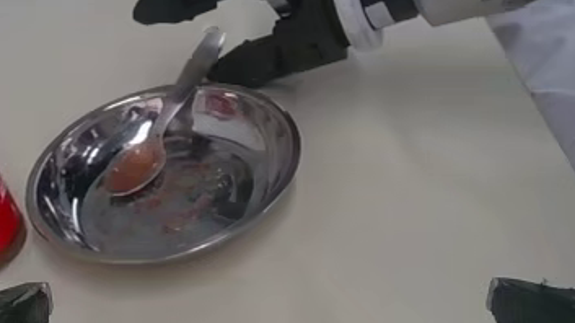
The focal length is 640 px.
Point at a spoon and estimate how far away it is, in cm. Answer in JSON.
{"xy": [137, 167], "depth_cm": 34.5}
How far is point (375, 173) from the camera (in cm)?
32.3
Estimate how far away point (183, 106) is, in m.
0.354
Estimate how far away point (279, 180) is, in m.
0.306
